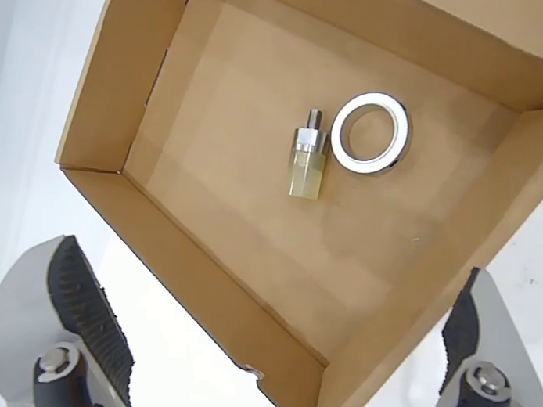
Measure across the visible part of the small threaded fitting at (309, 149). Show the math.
Actual size ≈ 6.0 cm
Edge pixels: (301, 197), (316, 110)
Size in the image = sqrt((316 - 301)^2 + (197 - 110)^2) = 88 px
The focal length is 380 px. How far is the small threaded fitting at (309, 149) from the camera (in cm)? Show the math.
Depth = focal length * actual size / size in the image = 380 * 6.0 / 88 = 25.9 cm
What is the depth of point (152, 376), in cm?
39.0
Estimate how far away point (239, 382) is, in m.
0.328
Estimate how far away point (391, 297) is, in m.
0.239
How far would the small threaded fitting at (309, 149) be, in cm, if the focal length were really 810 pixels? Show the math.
Depth = focal length * actual size / size in the image = 810 * 6.0 / 88 = 55.2 cm
